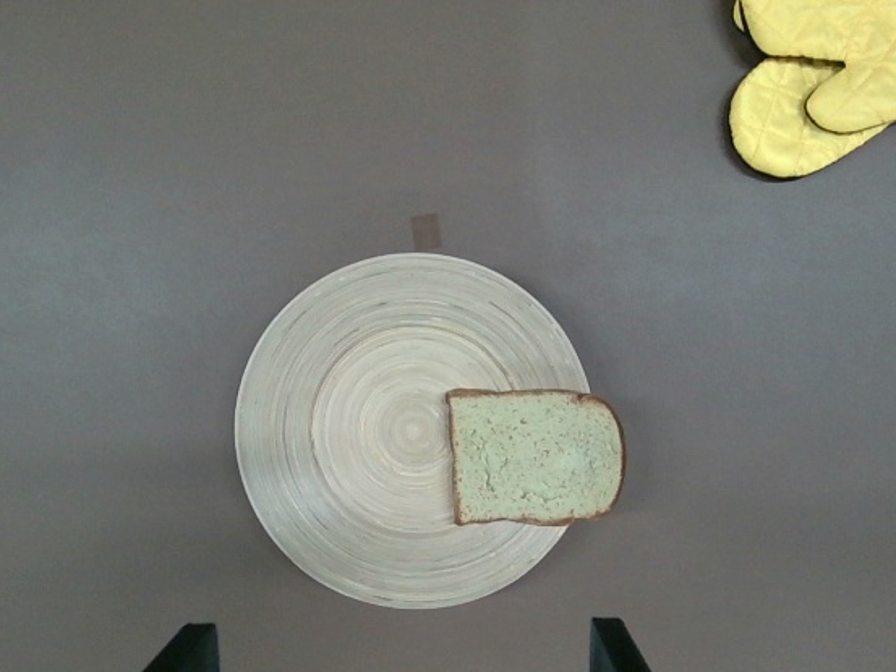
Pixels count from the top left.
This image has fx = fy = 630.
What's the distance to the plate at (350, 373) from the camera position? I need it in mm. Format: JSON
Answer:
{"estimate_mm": 546}
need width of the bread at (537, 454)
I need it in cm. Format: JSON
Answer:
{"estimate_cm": 14.0}
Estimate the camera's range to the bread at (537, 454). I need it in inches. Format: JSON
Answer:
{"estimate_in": 20.0}
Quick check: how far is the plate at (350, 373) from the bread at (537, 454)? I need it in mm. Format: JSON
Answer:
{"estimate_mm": 174}
